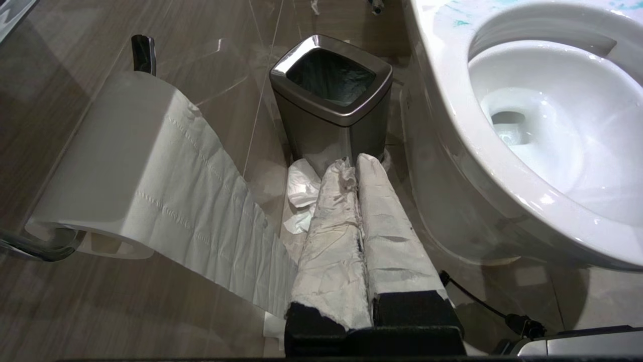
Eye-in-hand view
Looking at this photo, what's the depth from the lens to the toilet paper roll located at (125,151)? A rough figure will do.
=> It's 0.18m away.
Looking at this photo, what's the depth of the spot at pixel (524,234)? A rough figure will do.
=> It's 0.40m away.
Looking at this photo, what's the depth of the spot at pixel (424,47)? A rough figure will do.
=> It's 0.49m away.
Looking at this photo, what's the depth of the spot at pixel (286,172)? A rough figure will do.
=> It's 0.88m away.
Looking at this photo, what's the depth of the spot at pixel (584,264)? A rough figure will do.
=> It's 0.37m away.
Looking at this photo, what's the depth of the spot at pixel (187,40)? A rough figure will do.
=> It's 0.39m away.
